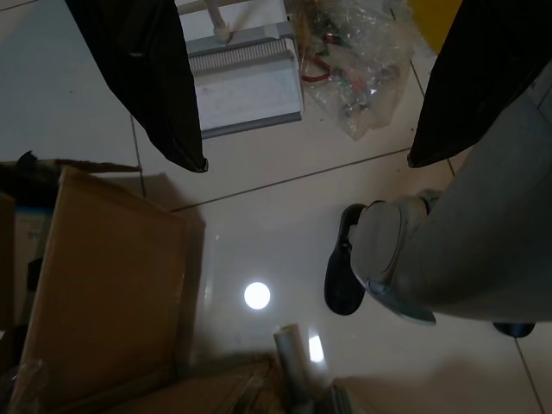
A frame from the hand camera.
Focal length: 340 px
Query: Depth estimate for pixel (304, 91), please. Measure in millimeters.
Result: 623mm
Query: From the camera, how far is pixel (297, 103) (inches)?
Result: 24.2in
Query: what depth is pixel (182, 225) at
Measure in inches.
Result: 22.1in
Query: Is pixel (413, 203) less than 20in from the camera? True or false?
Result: True
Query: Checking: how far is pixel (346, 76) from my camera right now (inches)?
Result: 23.1in
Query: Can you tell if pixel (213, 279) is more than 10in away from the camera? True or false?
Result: True
